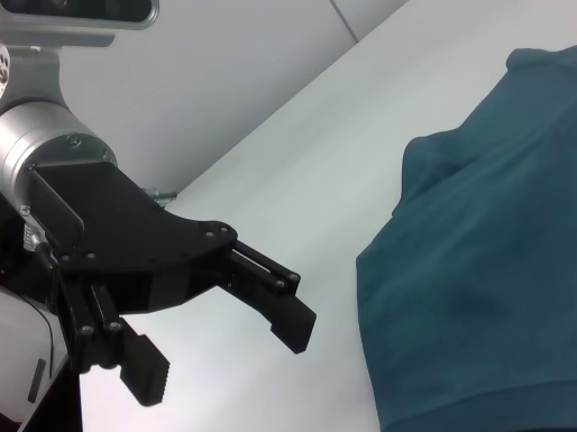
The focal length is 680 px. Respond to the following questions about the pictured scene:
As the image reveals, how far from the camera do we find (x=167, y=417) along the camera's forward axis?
473mm

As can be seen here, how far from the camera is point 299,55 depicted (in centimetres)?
81.2

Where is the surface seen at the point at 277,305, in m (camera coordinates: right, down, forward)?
(-0.005, 0.038, 0.286)

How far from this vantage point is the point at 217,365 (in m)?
0.481

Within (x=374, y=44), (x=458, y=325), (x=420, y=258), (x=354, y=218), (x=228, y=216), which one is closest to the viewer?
(x=458, y=325)

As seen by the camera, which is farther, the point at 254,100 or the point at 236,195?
the point at 254,100

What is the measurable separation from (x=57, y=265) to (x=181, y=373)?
0.267m

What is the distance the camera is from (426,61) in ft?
2.062

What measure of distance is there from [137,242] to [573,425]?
0.640 feet

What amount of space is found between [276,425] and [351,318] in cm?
8.0

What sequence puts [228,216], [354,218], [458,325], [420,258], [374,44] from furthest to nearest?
[374,44] → [228,216] → [354,218] → [420,258] → [458,325]

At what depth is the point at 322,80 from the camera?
2.498ft

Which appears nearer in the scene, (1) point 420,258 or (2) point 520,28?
(1) point 420,258

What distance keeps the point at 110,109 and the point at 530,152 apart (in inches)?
19.53

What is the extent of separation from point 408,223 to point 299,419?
0.144 metres

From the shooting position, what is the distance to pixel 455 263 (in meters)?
0.396

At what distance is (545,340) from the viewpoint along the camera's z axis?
326 millimetres

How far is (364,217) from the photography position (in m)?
0.504

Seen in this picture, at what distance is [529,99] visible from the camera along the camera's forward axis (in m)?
0.470

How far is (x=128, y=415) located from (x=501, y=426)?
11.74 inches

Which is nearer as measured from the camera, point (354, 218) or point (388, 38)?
point (354, 218)

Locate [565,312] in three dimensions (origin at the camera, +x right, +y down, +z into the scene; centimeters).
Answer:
(13.2, 4.6, 33.1)

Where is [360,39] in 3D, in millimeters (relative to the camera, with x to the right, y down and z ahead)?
(82, -201, 776)
